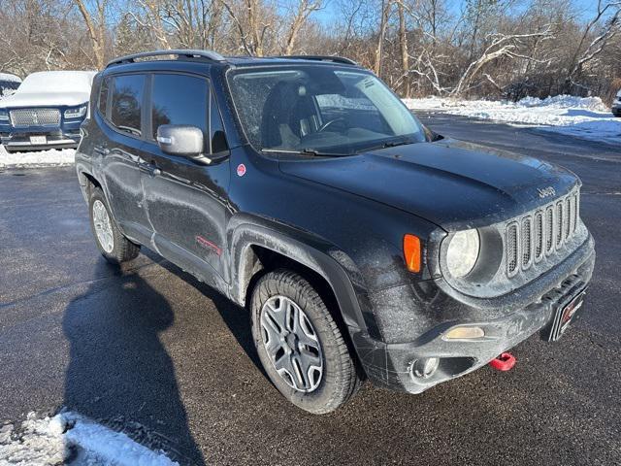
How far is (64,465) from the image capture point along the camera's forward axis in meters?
2.30

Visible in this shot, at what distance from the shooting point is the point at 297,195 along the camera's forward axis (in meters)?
2.45

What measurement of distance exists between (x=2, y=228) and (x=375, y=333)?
20.1ft

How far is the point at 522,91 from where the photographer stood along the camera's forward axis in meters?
31.5

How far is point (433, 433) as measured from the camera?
252 cm

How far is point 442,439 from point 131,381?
6.30 ft

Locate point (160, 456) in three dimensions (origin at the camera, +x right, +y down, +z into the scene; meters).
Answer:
(-0.74, 1.11, 2.34)

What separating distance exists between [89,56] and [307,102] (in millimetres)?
31476

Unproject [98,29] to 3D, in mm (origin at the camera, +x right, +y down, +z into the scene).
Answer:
(-11605, -11127, 25797)

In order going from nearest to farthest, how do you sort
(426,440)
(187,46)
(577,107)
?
(426,440) < (577,107) < (187,46)

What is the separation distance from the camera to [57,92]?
39.3 ft

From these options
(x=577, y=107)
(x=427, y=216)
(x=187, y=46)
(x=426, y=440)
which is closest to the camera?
(x=427, y=216)

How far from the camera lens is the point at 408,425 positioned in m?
2.58

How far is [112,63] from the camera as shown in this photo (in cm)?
454

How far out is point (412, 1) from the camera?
37750 mm

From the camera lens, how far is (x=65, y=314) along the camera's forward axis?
3949mm

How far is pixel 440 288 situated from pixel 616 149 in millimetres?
12216

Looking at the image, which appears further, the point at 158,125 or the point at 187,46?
the point at 187,46

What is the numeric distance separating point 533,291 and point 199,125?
224 cm

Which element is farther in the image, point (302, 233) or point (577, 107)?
point (577, 107)

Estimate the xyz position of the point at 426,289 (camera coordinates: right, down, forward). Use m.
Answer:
(0.51, 0.25, 2.07)

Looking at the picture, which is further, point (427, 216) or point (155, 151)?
point (155, 151)

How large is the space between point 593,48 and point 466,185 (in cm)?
3679
